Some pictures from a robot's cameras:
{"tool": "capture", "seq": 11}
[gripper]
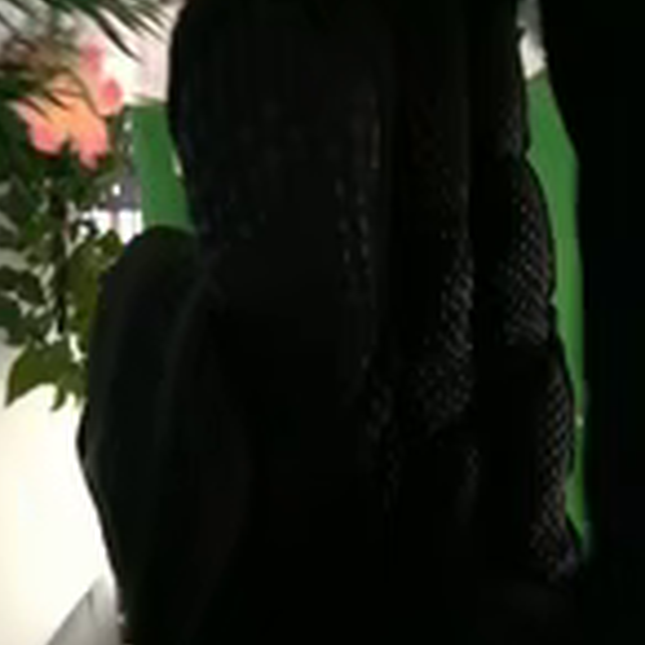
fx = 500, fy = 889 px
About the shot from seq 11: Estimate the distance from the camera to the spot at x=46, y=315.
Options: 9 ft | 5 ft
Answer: 9 ft
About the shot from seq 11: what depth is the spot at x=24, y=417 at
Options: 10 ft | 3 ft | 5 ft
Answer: 10 ft
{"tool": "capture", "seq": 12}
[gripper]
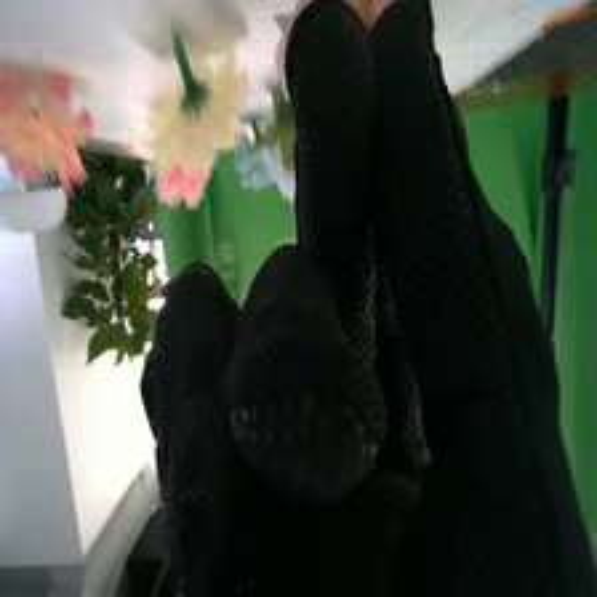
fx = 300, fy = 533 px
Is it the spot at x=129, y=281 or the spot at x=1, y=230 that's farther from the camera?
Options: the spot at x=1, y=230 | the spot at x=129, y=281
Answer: the spot at x=129, y=281
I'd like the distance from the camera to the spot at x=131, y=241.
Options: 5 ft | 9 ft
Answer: 9 ft
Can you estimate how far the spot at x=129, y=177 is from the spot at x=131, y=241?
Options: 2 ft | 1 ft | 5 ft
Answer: 1 ft
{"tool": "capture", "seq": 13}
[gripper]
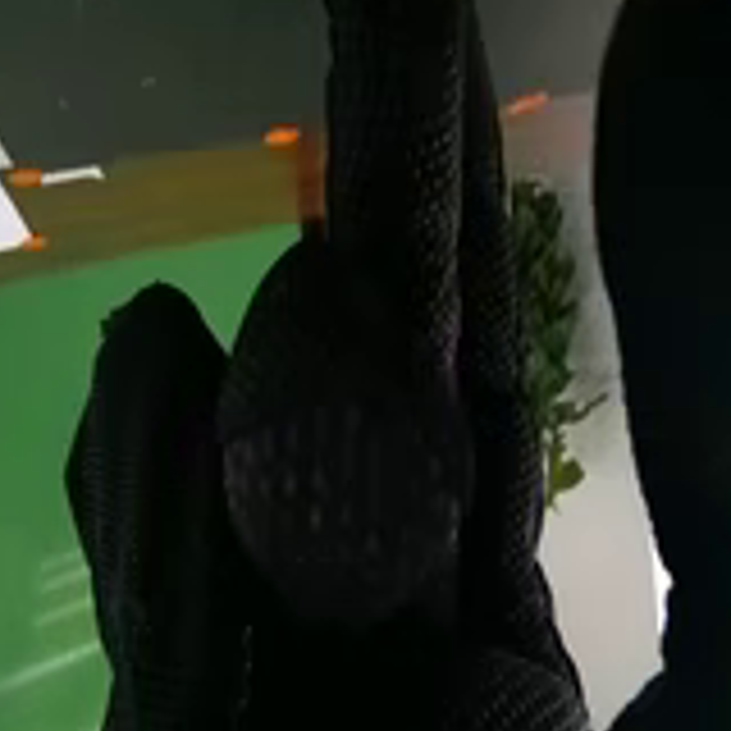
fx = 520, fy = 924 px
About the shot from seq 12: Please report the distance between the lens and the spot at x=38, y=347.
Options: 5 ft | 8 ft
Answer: 8 ft
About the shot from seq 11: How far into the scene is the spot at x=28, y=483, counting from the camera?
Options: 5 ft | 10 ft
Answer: 10 ft
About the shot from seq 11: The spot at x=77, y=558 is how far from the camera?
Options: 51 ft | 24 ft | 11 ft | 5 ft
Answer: 11 ft
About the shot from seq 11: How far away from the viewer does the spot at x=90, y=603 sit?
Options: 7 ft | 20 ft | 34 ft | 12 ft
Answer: 12 ft
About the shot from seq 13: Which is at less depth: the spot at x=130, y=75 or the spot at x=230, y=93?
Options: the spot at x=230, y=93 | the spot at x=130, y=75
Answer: the spot at x=130, y=75
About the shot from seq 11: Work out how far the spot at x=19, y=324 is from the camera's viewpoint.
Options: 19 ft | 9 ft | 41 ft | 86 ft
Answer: 9 ft
